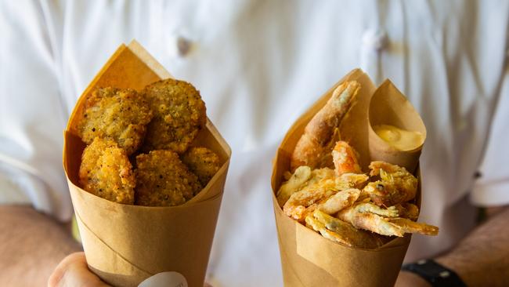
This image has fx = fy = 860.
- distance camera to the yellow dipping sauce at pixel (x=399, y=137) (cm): 54.6
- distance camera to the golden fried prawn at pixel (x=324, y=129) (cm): 54.9
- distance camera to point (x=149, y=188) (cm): 50.5
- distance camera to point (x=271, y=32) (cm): 71.5
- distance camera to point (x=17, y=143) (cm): 72.0
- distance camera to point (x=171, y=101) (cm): 53.2
